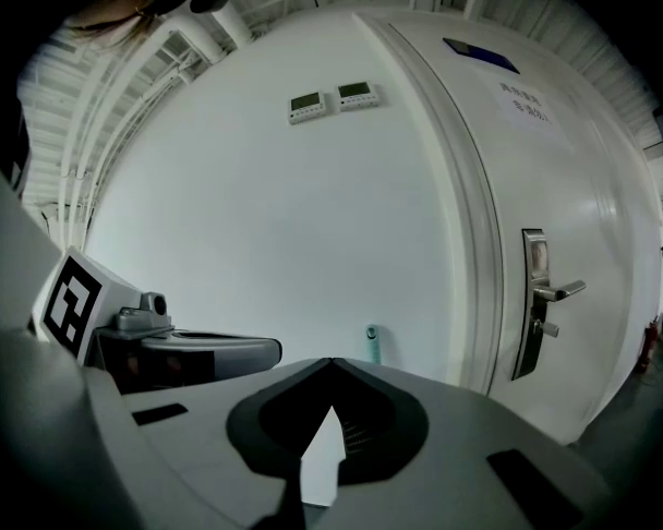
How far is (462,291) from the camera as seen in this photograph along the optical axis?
0.23 metres

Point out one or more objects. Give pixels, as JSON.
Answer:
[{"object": "door", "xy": [566, 207]}]

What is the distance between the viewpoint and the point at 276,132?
1.026 ft

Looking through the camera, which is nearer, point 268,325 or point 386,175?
point 386,175

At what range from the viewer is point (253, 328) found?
1.066 feet

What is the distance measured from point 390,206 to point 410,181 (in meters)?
0.06

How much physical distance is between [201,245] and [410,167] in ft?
1.64

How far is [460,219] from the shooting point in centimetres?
21.9

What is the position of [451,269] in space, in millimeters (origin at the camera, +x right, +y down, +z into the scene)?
(209, 7, 247)

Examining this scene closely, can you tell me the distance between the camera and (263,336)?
0.32m

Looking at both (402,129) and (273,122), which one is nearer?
(402,129)

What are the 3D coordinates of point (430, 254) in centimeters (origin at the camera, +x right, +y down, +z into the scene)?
(16.9, -1.9, 25.7)

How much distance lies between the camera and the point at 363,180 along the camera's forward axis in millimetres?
277

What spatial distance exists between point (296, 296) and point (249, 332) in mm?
147

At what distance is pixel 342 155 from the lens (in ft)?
0.93

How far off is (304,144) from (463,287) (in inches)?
15.82

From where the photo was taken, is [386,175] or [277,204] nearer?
[386,175]

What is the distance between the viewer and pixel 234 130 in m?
0.34
